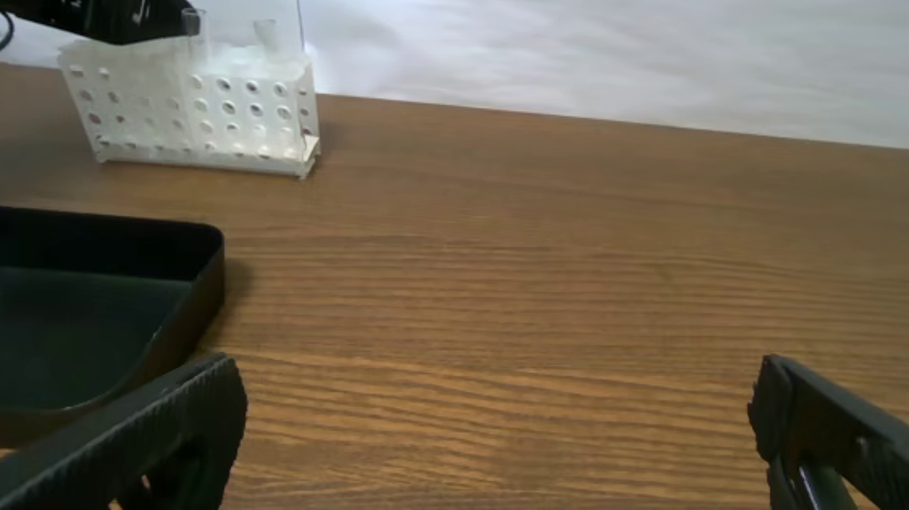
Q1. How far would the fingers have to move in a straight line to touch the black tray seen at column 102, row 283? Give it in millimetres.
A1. 342 millimetres

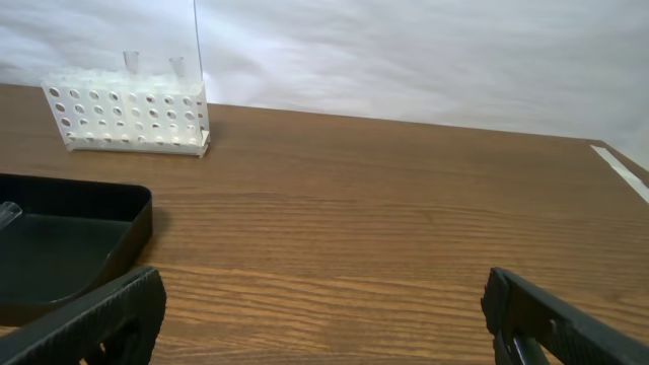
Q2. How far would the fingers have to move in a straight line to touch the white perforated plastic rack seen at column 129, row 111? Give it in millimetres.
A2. 430 millimetres

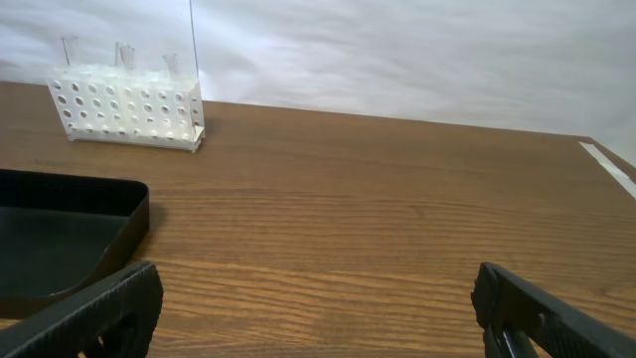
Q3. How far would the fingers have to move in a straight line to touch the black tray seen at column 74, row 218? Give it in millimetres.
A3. 341 millimetres

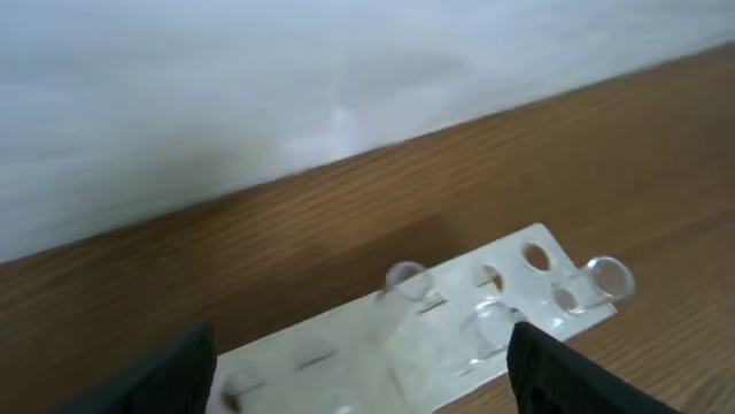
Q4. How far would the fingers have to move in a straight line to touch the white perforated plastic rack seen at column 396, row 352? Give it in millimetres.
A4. 66 millimetres

